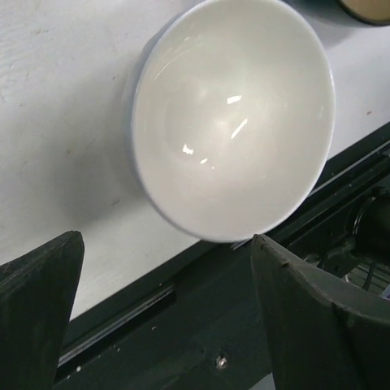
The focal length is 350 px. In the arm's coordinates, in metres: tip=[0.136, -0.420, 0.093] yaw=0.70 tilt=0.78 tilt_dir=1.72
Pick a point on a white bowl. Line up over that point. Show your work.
White bowl: at (234, 122)
Going straight down, the gripper lands at: (112, 199)
Offset right in the picture ≈ 0.083 m
Offset up in the picture ≈ 0.047 m
Picture right, in the arm's axes = (cos(yaw), sin(yaw)) = (cos(0.70), sin(0.70)) = (0.765, 0.644)
Picture up, in the arm's axes = (-sin(yaw), cos(yaw)) = (-0.644, 0.765)
Move = offset right × picture right + offset up × picture up = 0.083 × (0.765, 0.644) + 0.047 × (-0.644, 0.765) = (0.033, 0.089) m
Target = tip + move = (0.136, -0.420) + (0.033, 0.089) = (0.169, -0.331) m
Distance to move = √(0.033² + 0.089²) = 0.095 m
Lined up before moving (within 0.02 m)? 0.095 ≥ 0.02, so no
